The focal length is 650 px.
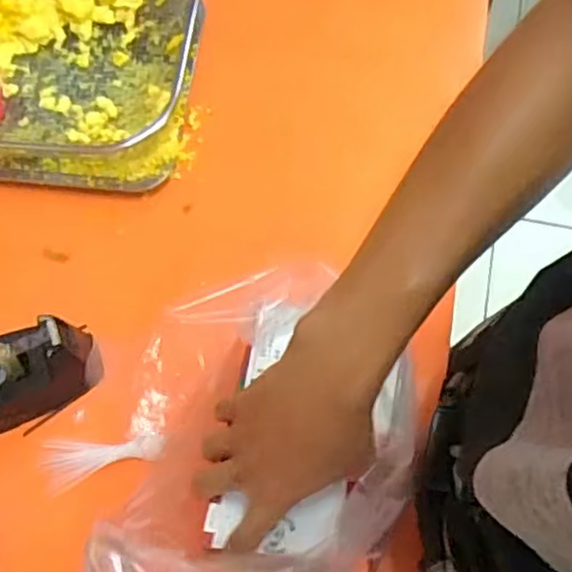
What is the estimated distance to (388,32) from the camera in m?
0.808

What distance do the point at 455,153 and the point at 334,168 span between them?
41.7 centimetres

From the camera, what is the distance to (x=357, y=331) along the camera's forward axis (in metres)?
0.338

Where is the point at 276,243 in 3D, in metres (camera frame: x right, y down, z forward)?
(-0.009, -0.045, 0.703)

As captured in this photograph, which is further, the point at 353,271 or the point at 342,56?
the point at 342,56

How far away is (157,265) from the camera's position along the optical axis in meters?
0.632

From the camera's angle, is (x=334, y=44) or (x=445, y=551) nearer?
(x=445, y=551)

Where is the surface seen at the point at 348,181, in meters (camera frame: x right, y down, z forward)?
(0.072, -0.119, 0.755)

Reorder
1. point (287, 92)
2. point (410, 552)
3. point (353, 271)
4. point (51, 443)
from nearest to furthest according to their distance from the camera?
1. point (353, 271)
2. point (410, 552)
3. point (51, 443)
4. point (287, 92)

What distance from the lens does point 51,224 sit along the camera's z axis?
63.6 centimetres

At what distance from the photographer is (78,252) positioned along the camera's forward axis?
627 millimetres

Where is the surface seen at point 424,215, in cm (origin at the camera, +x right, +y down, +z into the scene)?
(7.3, -3.6, 34.2)

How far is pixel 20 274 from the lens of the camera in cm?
62.2

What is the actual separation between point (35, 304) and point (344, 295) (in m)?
0.377

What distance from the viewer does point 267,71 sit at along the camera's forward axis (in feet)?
2.562

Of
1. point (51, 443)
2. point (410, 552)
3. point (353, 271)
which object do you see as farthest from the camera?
point (51, 443)

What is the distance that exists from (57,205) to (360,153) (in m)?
0.343

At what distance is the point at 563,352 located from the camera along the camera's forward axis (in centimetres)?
28.9

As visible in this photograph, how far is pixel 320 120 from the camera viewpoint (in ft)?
2.527

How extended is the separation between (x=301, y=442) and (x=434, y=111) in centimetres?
55.8

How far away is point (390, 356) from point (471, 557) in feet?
0.416

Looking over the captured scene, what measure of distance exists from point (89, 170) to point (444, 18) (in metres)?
0.468
